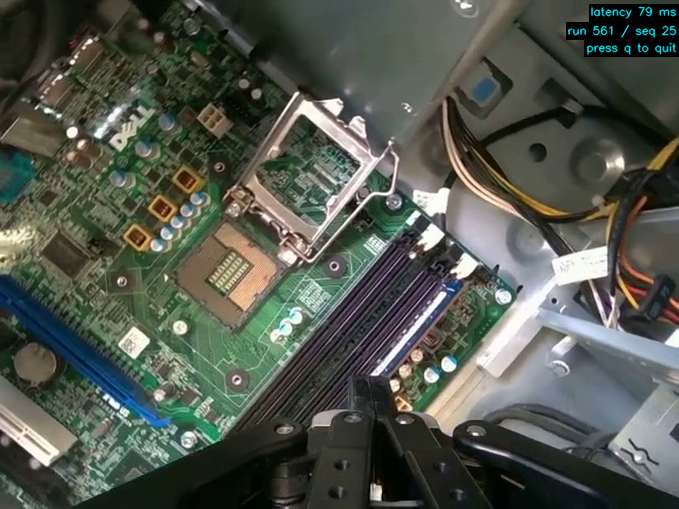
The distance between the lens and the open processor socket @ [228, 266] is 208 millimetres.
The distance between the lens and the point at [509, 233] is 220 millimetres.
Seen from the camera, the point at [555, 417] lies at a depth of 217 millimetres.
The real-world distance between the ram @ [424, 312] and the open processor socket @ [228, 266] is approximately 98 millimetres.
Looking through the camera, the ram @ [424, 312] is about 192 millimetres away.
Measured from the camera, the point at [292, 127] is 206 millimetres away.
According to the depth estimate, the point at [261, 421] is 204 millimetres from the camera.
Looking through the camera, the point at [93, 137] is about 206 millimetres away.
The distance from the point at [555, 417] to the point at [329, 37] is 210 millimetres.
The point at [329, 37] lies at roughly 139 millimetres from the camera.
